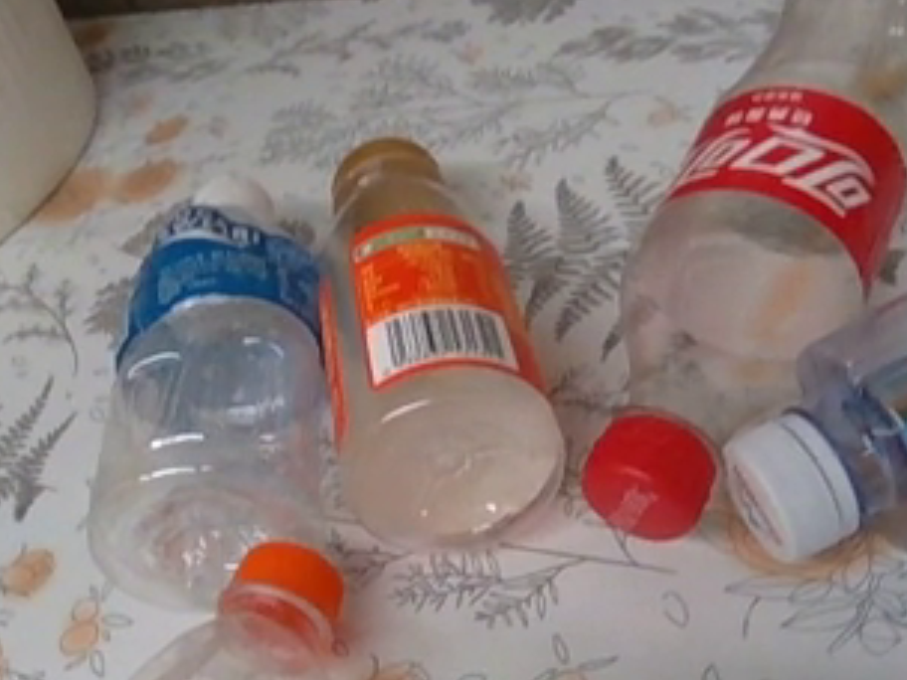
Question: Which has the shorter real-world length, the red cap located at [648, 475] or the red-labelled bottle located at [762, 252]?
Answer: the red cap

Question: Is the width of the white cap located at [795, 496] larger than 1.2 centimetres?
Answer: yep

Question: Direction check: does moving the red cap located at [648, 475] to the white cap located at [795, 496] mean going left or right in the image?
Answer: right

Question: Tell me whether the white cap located at [795, 496] needs to go down or up in the image to reach the red-labelled bottle.
Answer: up

Question: Assuming the red-labelled bottle stays put, should the red cap located at [648, 475] be carried down or up in the picture to reach it?
Answer: up

